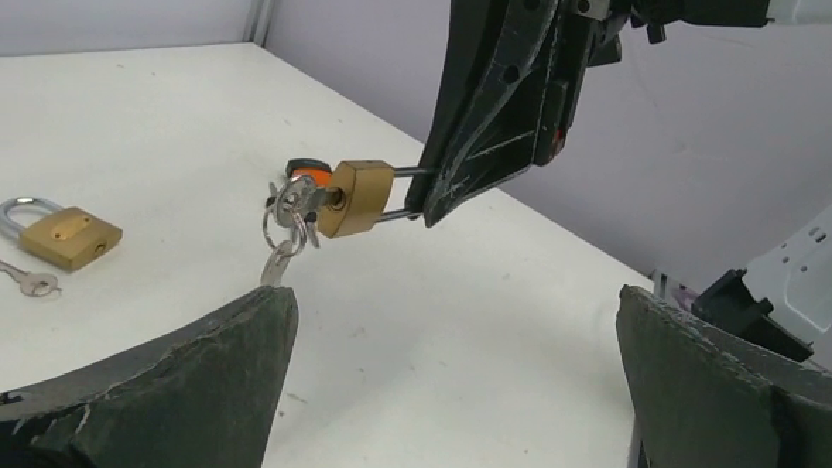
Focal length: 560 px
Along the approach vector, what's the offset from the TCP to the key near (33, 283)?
roughly 11.4 cm

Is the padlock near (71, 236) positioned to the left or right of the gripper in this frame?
left

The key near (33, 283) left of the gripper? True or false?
true

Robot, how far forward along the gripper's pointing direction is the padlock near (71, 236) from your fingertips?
roughly 15.3 cm

